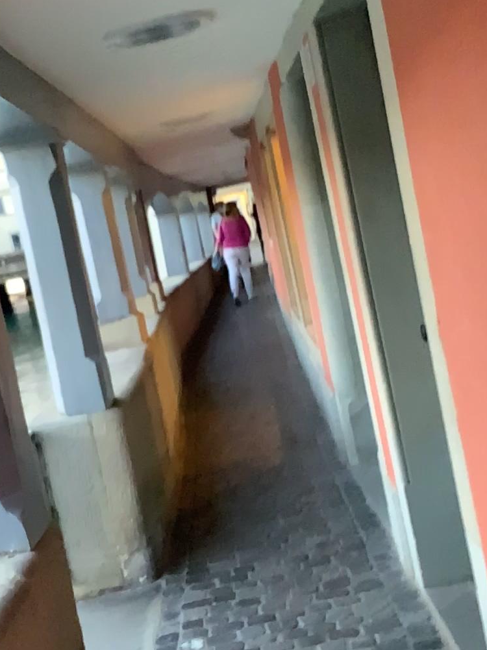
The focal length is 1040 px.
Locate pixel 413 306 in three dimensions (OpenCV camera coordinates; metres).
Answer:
(0.55, -0.06, 3.40)

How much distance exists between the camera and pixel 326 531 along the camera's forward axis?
436 cm

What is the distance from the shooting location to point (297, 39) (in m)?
3.93

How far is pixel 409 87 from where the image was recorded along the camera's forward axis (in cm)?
197

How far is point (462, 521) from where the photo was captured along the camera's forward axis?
3290mm

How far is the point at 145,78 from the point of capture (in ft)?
14.3

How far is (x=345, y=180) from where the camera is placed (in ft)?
11.7

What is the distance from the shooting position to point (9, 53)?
3188 mm

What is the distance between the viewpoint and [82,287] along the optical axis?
14.1 feet

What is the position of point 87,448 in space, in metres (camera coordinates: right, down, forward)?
(-0.64, 0.51, 4.24)

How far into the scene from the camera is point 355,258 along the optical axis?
11.8ft

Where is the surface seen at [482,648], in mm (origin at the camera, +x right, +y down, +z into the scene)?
(692, 938, 3040)
